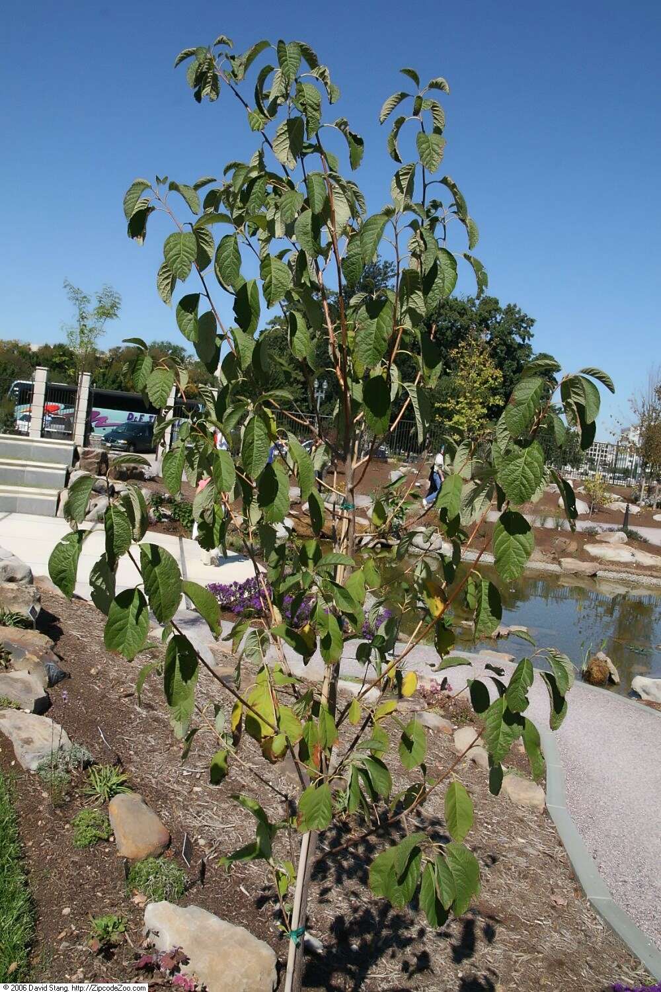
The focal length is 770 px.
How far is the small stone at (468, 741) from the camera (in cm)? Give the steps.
Endpoints: (455, 748), (482, 740)
True size ≈ 20.8 cm
Apparent size = √((482 - 455)² + (748 - 740)²) = 28 px
Depth = focal length × true size / apparent size = 770 × 20.8 / 28 = 572.0 cm
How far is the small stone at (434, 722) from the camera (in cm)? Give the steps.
Endpoints: (416, 713), (452, 732)
True size ≈ 30.3 cm
Apparent size = √((452 - 416)² + (732 - 713)²) = 41 px
Depth = focal length × true size / apparent size = 770 × 30.3 / 41 = 569.0 cm
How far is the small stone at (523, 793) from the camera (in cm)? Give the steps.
Endpoints: (502, 784), (545, 801)
True size ≈ 29.9 cm
Apparent size = √((545 - 502)² + (801 - 784)²) = 46 px
Depth = focal length × true size / apparent size = 770 × 29.9 / 46 = 500.5 cm
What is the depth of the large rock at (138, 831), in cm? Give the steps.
Endpoints: (138, 794), (138, 861)
True size ≈ 29.2 cm
Apparent size = 861 - 794 = 67 px
Depth = focal length × true size / apparent size = 770 × 29.2 / 67 = 335.6 cm
